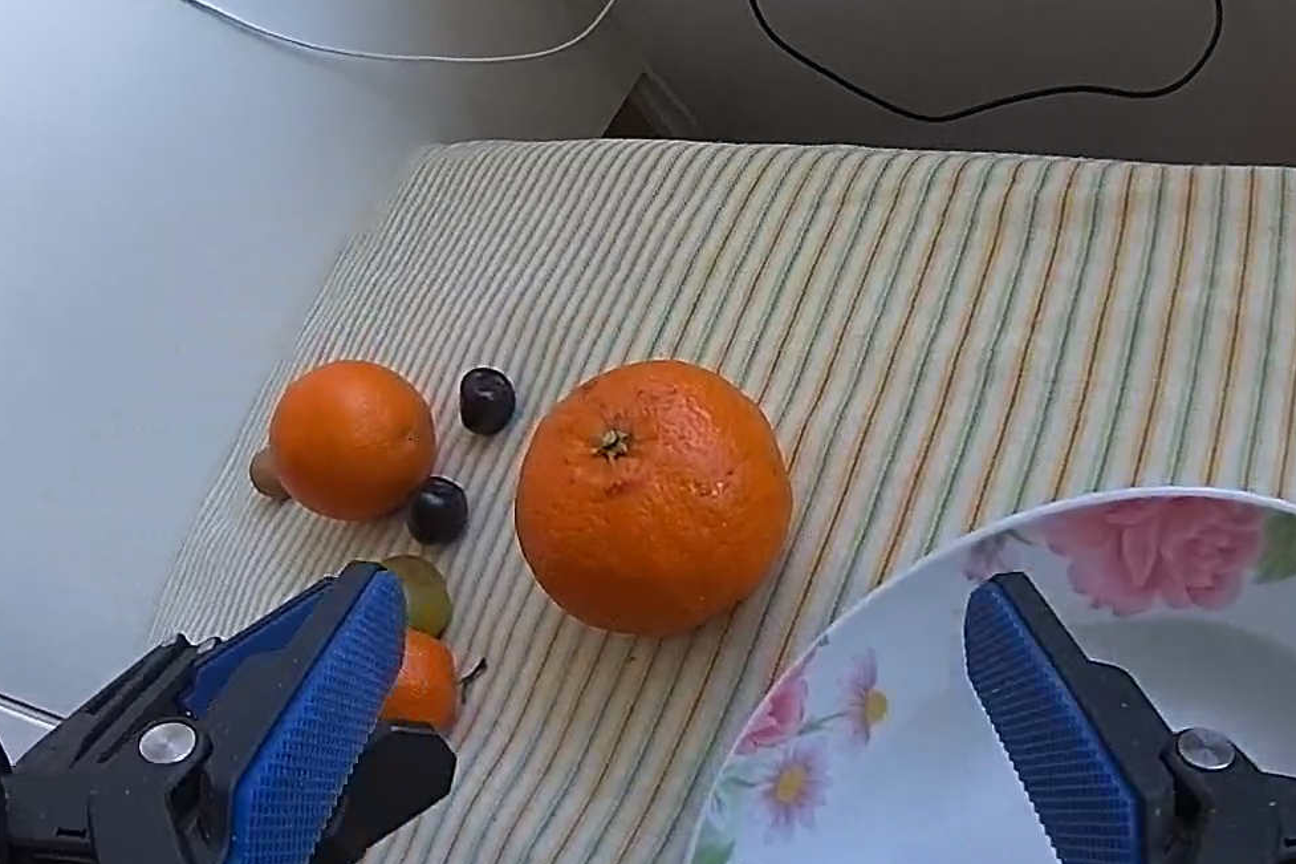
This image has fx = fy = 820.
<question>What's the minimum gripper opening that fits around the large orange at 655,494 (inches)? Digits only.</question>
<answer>2.8</answer>
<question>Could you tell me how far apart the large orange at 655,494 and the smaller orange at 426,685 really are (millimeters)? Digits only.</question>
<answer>114</answer>
